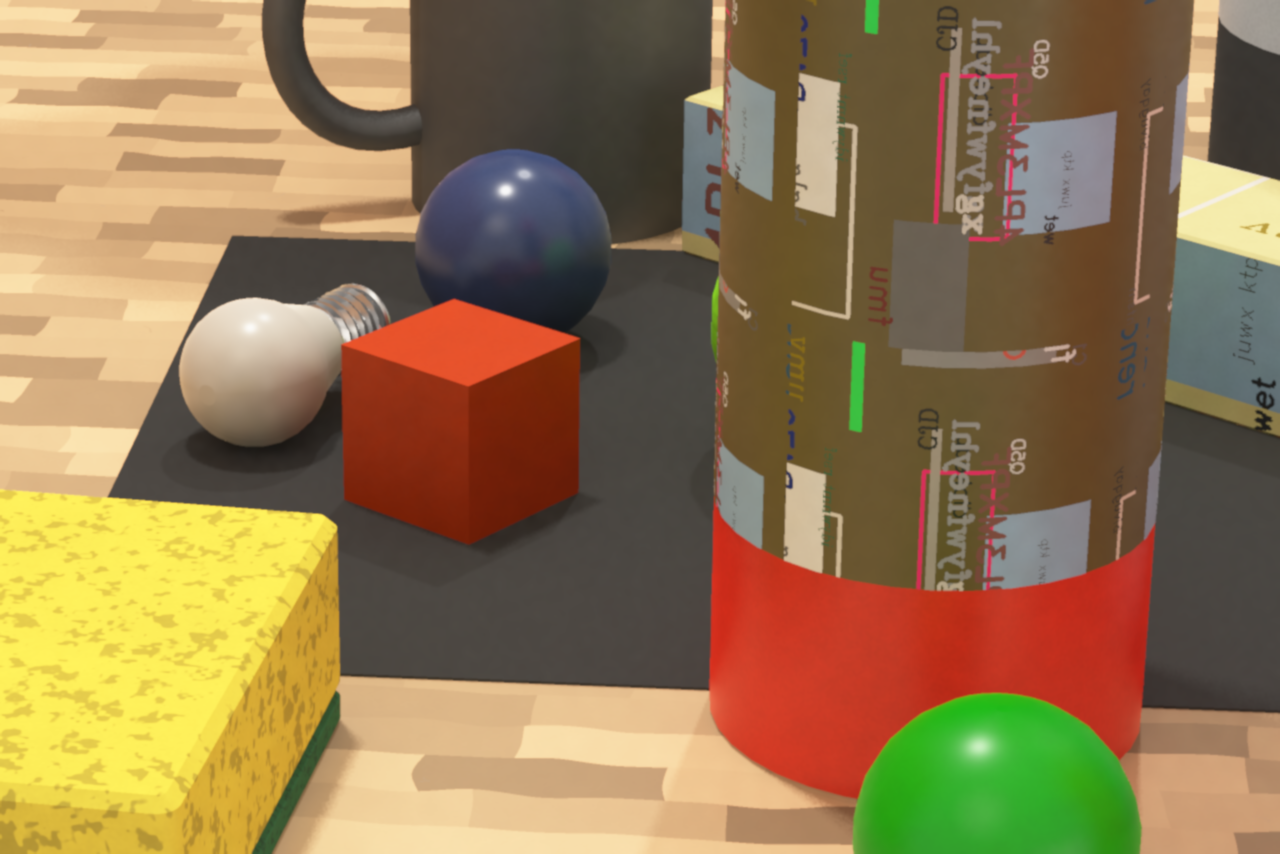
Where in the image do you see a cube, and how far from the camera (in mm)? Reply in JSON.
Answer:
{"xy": [460, 420], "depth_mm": 707}

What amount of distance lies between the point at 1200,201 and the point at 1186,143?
163mm

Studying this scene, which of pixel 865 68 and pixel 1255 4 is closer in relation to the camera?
pixel 865 68

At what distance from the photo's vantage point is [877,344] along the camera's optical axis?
0.591 m

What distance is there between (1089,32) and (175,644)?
6.77 inches

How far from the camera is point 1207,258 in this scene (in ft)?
2.521

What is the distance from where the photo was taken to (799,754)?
2.053ft

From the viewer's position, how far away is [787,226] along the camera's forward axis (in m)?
0.594

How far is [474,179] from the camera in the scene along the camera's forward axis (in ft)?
2.599

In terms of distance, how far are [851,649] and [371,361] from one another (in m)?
0.144

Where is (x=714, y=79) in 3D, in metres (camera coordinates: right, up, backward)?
(0.020, 0.093, -0.995)

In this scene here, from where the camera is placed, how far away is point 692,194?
86.0 cm

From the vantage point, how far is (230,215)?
2.919 feet

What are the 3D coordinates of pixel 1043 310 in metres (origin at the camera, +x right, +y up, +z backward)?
(0.064, 0.018, -0.589)

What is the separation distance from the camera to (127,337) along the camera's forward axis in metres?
0.815

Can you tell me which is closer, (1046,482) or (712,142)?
(1046,482)

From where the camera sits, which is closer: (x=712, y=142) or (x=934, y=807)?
(x=934, y=807)

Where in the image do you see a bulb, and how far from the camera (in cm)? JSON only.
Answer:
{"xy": [271, 362], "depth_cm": 74.1}

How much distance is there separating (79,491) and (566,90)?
17.7cm
